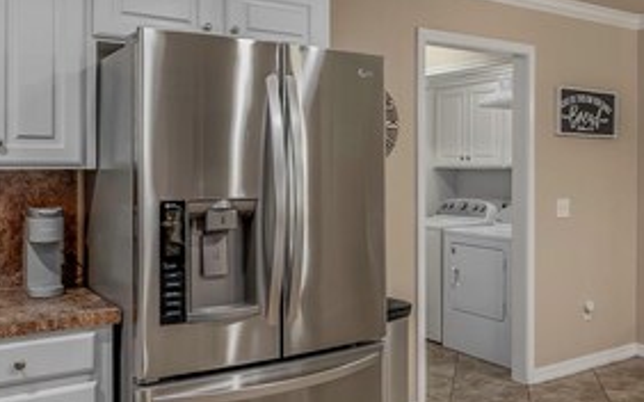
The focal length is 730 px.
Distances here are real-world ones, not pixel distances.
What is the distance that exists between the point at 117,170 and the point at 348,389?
1108 millimetres

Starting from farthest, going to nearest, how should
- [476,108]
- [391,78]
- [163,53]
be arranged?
[476,108] → [391,78] → [163,53]

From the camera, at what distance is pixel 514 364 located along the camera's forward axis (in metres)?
4.63

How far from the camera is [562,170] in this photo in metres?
4.66

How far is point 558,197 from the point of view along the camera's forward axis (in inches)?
183

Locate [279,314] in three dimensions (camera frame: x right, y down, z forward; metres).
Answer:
(-0.14, 0.38, 2.49)

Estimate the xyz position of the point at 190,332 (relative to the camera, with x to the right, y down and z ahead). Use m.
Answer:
(-0.41, 0.42, 2.35)

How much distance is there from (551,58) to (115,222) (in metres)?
3.16

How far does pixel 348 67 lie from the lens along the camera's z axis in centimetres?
266

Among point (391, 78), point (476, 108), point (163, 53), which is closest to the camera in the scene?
point (163, 53)

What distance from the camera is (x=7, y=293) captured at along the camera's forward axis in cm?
278

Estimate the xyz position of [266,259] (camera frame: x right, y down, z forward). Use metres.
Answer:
(-0.18, 0.20, 2.46)

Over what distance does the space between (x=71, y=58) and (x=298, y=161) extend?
882 mm

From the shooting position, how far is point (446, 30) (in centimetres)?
408

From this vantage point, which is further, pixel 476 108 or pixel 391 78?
pixel 476 108

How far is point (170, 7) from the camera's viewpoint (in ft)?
9.34

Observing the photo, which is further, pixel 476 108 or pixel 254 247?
pixel 476 108

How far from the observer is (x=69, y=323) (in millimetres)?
2321

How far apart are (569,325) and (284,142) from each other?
3.04 meters

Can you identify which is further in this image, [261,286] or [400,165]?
[400,165]

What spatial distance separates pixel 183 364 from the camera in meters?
2.34

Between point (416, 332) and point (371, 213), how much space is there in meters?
1.47

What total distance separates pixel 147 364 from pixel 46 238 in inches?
27.3
